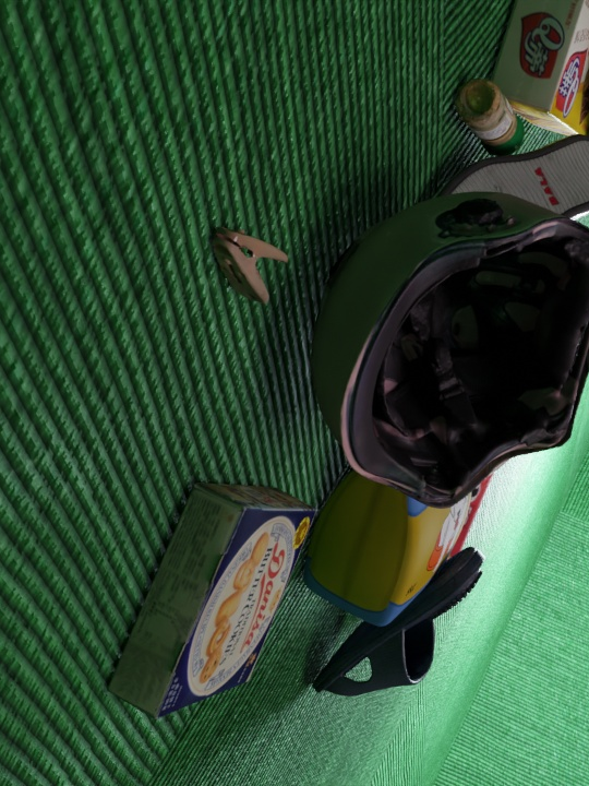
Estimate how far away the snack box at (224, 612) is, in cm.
68.9
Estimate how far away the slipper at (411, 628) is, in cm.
103.7
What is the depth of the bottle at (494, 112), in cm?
86.7
